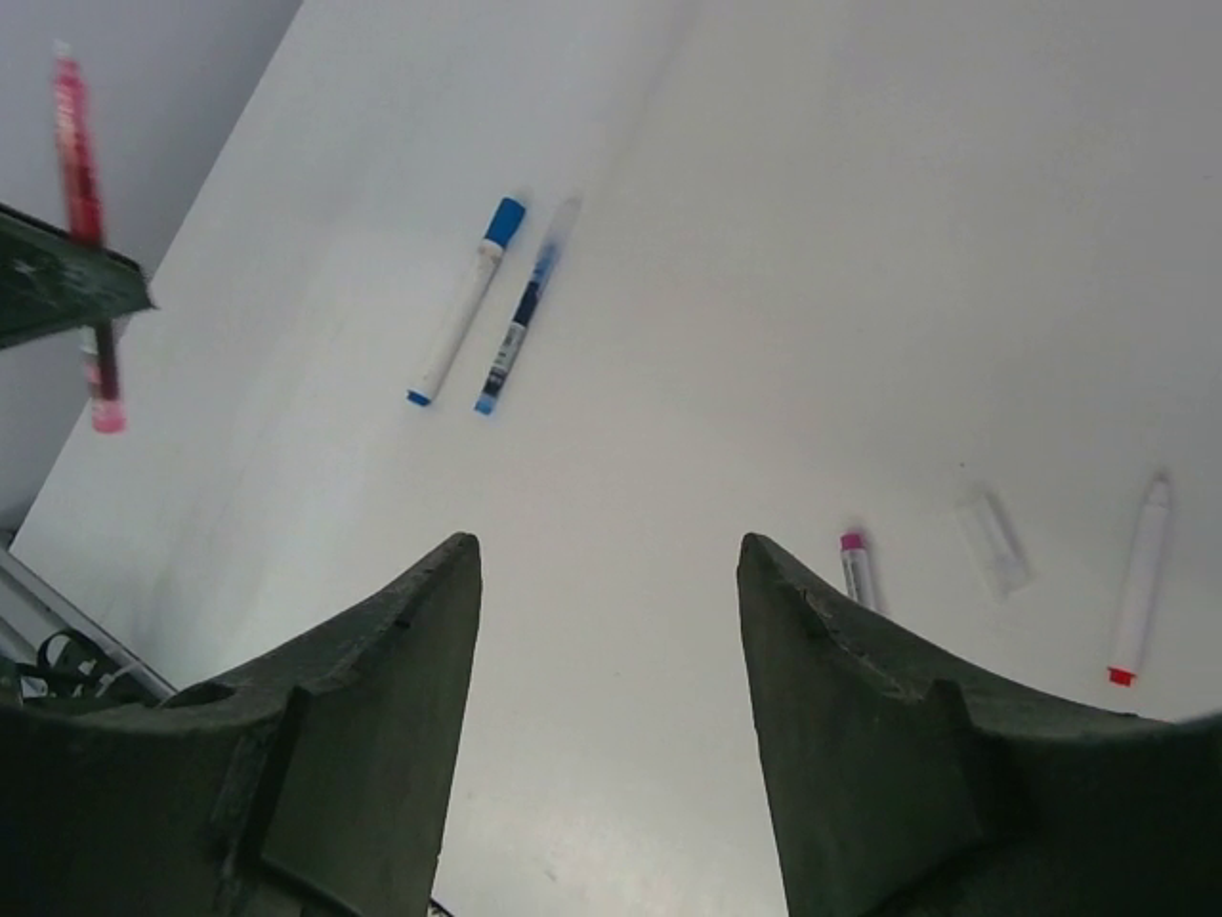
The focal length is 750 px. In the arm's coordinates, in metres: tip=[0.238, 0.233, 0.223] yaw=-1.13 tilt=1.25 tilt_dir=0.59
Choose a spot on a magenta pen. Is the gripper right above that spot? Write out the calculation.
Magenta pen: pixel (77, 172)
Spot straight below the gripper: (807, 632)
Offset right in the picture ≈ -0.159 m
Offset up in the picture ≈ 0.120 m
Picture right, in the arm's axes = (cos(yaw), sin(yaw)) = (cos(-1.13), sin(-1.13)) = (0.427, -0.904)
Picture up, in the arm's axes = (-sin(yaw), cos(yaw)) = (0.904, 0.427)
Move = offset right × picture right + offset up × picture up = -0.159 × (0.427, -0.904) + 0.120 × (0.904, 0.427) = (0.041, 0.195) m
New position = tip + move = (0.238, 0.233) + (0.041, 0.195) = (0.279, 0.428) m
Distance to move = √(0.041² + 0.195²) = 0.199 m
Lined up (within 0.02 m)? 0.199 ≥ 0.02, so no
